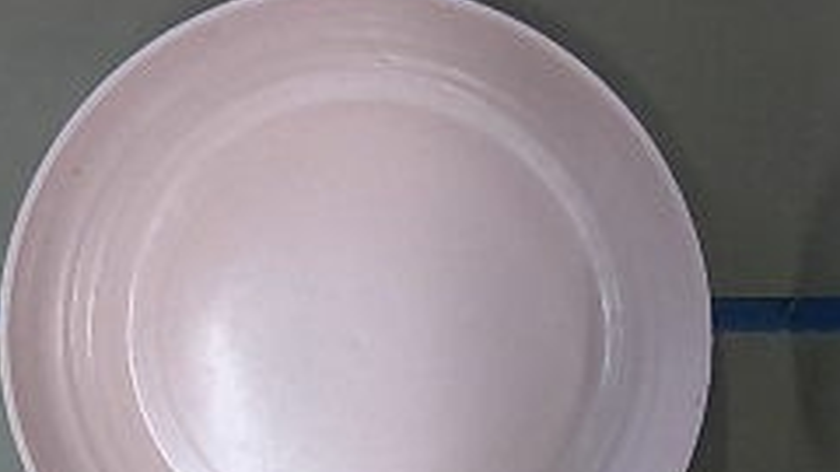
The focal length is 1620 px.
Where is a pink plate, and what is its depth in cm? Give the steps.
Location: (355, 326)
Opposite edges: (1, 335), (708, 335)
Apparent size = 708 - 1 = 707 px
Actual size ~ 20.1 cm
Distance from the camera = focal length * actual size / apparent size = 1620 * 20.1 / 707 = 46.1 cm
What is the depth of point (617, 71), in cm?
47.5
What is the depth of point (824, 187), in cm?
47.8
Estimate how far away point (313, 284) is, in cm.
47.9
